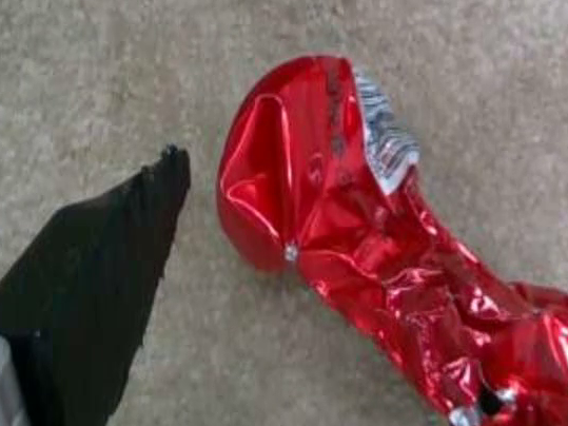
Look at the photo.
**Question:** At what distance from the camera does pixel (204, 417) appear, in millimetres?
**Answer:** 169 millimetres

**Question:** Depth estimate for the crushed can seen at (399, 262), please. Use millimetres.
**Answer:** 136 millimetres

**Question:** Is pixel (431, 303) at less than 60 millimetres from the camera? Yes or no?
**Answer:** no

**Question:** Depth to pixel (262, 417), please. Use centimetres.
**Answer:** 16.7 centimetres

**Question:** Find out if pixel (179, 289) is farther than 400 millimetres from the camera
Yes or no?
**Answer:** no

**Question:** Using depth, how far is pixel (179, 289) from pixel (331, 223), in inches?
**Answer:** 2.5 inches

